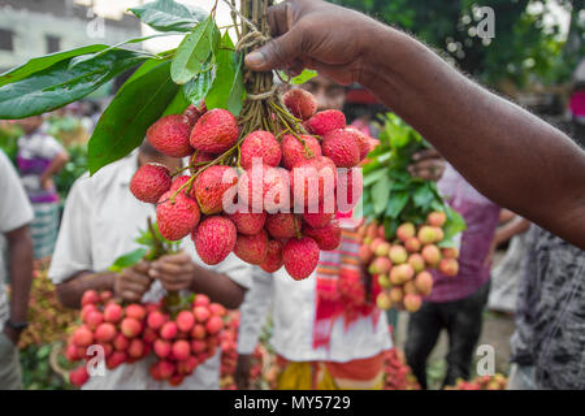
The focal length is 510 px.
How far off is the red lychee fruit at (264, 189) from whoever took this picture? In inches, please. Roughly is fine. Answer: 14 in
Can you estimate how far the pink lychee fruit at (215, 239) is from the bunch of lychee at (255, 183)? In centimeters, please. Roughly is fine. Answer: 5 cm
